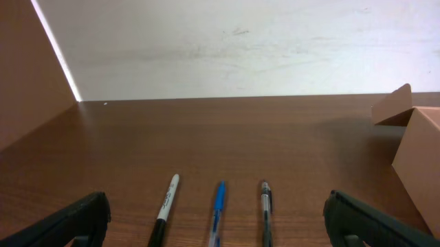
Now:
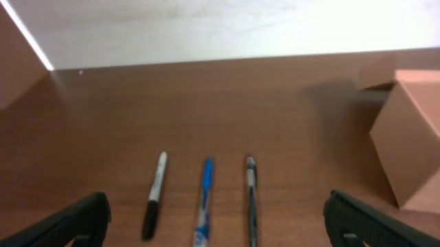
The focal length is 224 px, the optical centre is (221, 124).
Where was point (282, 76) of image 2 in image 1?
[296, 112]
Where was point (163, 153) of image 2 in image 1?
[176, 175]
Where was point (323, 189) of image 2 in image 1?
hidden
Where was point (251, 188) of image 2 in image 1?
[266, 213]
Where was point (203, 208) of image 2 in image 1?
[214, 230]
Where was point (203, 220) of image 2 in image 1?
[214, 243]
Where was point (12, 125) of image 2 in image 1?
[35, 145]
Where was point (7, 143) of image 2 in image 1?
[28, 161]
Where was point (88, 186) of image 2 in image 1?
hidden
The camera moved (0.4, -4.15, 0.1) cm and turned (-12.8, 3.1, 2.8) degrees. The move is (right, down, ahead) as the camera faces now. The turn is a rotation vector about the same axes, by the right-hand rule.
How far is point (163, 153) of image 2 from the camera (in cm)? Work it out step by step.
In image 1: (176, 175)
Lens distortion: small
Without the rotation = (176, 175) rotated by (12.8, -3.1, -2.8) degrees = (166, 127)
Parallax in y = 127 − 153 = -26 px
Pixels from centre = 127 − 124 = 3 px
Depth = (focal length × move down − pixels from centre × move ahead) ÷ parallax = (224 × (-4.15) − 3 × 0.1) ÷ (-26) = (-929.6 − 0.3) ÷ (-26) = -929.9 ÷ (-26) = 35.8 cm
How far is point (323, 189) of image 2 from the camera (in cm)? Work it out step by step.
In image 1: hidden, so can't triangulate
Depth ≈ 29.4 cm
